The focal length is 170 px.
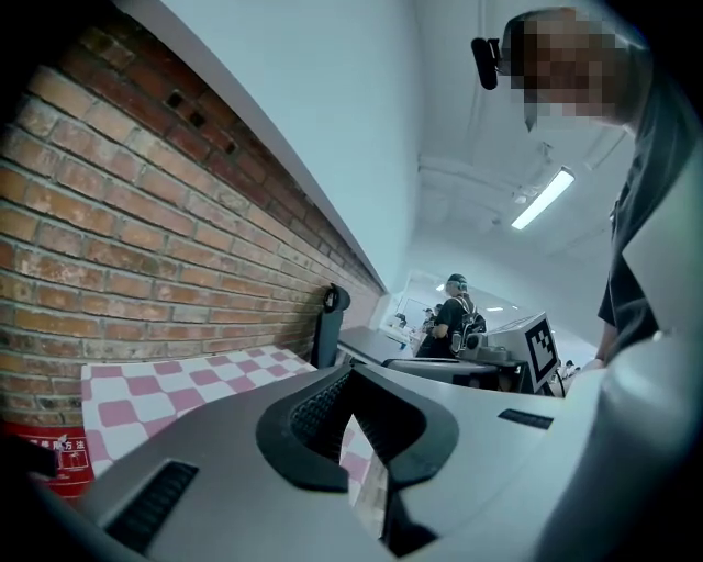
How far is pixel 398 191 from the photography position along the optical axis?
1276 mm

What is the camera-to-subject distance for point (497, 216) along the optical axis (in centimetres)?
203.2

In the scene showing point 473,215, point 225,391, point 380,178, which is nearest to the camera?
point 225,391

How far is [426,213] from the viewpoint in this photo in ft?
9.68

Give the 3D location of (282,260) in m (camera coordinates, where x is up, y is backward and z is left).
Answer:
(0.092, -0.653, 0.282)

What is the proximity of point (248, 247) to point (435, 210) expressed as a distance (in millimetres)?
3174

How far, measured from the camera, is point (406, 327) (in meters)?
4.29

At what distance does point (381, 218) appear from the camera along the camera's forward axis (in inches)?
44.89

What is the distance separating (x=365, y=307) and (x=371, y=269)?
915mm

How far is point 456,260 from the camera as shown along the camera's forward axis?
288.7cm

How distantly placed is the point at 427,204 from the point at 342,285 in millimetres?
2465

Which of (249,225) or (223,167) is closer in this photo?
(223,167)

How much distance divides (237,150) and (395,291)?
3.13 metres

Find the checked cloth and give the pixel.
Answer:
(165, 384)

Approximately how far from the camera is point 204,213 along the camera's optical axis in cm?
32.8

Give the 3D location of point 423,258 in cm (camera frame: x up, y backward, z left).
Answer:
(47.8, -308.6, -141.7)

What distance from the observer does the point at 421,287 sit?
4.27 m
